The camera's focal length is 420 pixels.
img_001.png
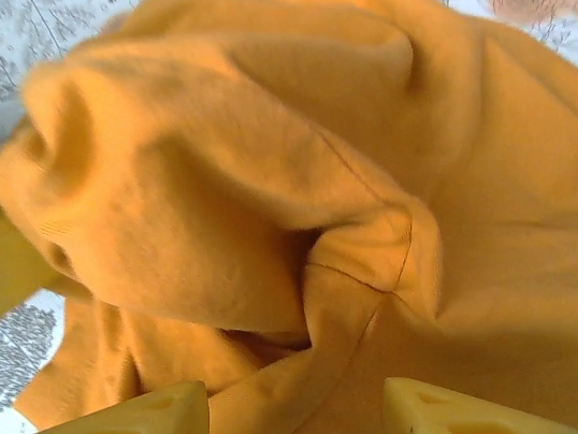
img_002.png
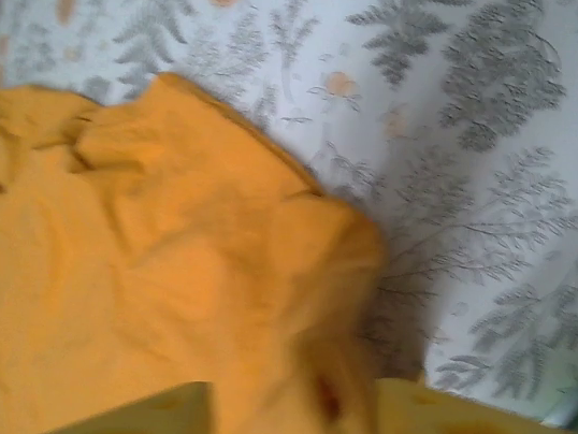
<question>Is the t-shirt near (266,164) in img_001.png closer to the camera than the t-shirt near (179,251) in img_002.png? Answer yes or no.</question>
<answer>Yes.</answer>
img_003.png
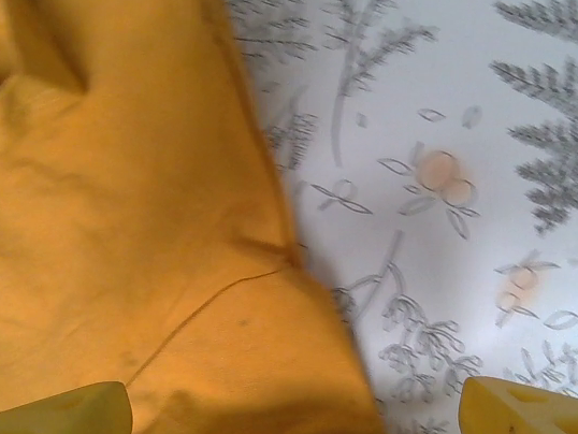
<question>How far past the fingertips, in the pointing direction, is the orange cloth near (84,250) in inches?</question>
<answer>Roughly 3.0 in.</answer>
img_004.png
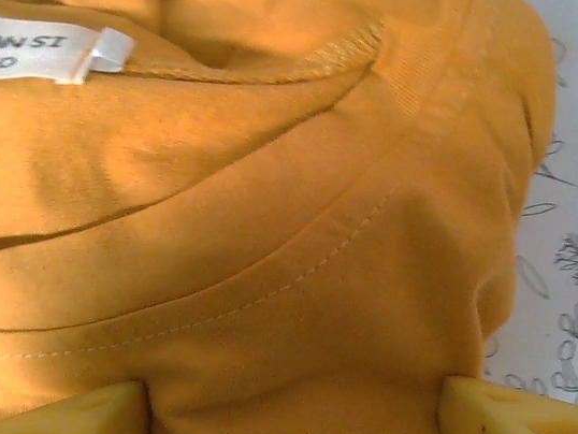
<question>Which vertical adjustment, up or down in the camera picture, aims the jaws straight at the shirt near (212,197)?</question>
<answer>Up.</answer>
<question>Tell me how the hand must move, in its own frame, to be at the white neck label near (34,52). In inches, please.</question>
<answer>Left by 2.2 in / up by 2.8 in / forward by 1.2 in.</answer>
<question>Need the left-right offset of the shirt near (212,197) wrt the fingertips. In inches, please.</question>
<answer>Left by 0.7 in.</answer>
